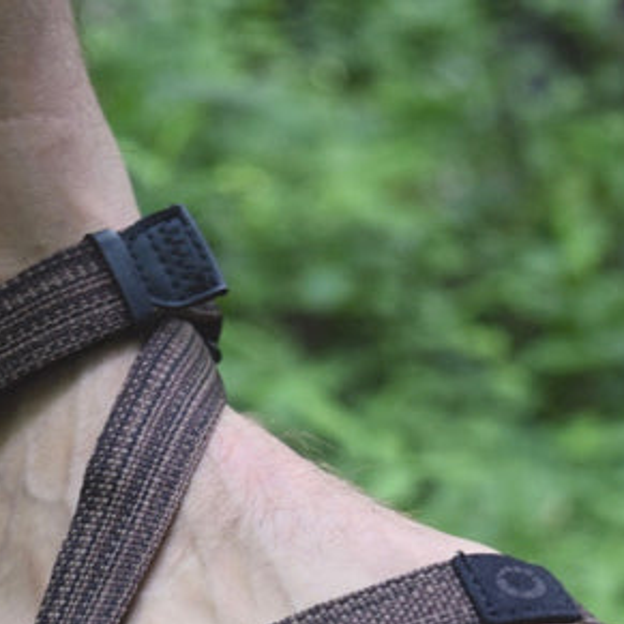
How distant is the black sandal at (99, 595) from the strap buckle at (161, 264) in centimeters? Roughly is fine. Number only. 9
